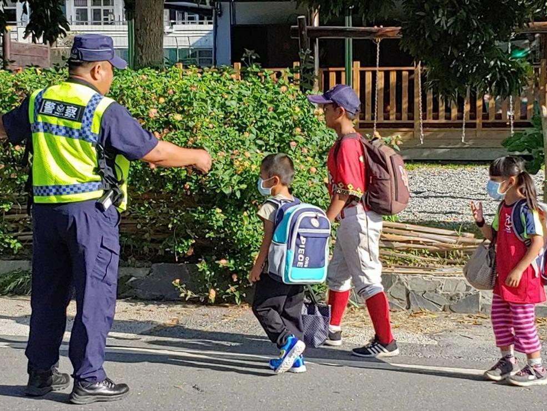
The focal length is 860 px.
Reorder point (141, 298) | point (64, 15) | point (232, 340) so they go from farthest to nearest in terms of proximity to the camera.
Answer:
point (64, 15)
point (141, 298)
point (232, 340)

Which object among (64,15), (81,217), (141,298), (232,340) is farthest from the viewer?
(64,15)

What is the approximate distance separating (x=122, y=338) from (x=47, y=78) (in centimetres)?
259

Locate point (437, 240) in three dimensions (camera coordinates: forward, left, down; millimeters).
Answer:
(7473, -1423, 303)

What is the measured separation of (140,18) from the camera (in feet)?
33.2

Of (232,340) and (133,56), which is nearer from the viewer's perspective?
(232,340)

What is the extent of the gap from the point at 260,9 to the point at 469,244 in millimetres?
12506

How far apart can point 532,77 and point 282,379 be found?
26.2 ft

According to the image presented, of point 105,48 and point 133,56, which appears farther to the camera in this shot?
point 133,56

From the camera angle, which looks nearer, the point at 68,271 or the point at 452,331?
the point at 68,271

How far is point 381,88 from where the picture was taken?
601 inches

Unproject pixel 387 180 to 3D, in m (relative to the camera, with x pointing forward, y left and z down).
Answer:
(5.62, -0.74, -0.16)

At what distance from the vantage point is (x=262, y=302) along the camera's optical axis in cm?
528

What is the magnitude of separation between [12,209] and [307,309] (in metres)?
3.40

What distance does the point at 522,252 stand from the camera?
503 cm

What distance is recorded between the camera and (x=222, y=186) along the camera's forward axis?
6.68 m

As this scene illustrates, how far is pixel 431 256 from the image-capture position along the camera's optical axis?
24.5 ft

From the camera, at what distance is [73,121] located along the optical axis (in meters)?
4.47

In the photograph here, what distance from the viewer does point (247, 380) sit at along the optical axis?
17.2ft

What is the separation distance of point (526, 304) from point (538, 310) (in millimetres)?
1744

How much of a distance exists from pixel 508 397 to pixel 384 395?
2.32 ft

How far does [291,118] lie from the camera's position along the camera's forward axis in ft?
23.5

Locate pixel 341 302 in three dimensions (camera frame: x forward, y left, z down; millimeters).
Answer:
(5913, -468, 666)
